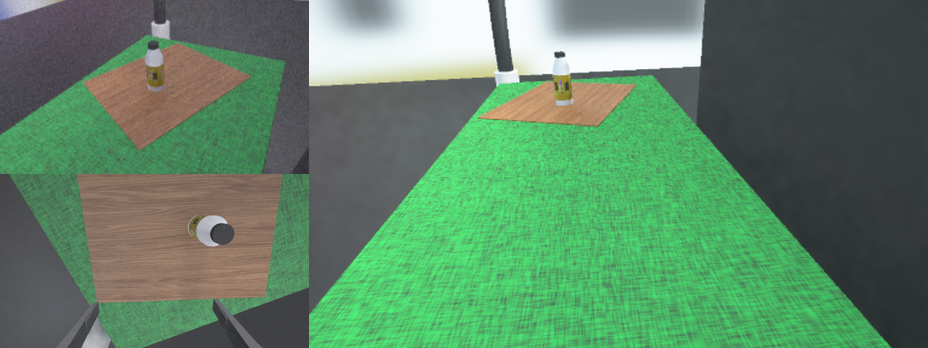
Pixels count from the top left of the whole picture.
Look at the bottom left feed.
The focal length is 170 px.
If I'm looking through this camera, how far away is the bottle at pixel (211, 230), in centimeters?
The bottle at pixel (211, 230) sits about 24.6 centimeters away.
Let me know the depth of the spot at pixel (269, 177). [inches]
Estimated at 13.6 inches.
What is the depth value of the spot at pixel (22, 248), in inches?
Roughly 48.1 inches.
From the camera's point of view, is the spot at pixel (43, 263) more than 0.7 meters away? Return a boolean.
True
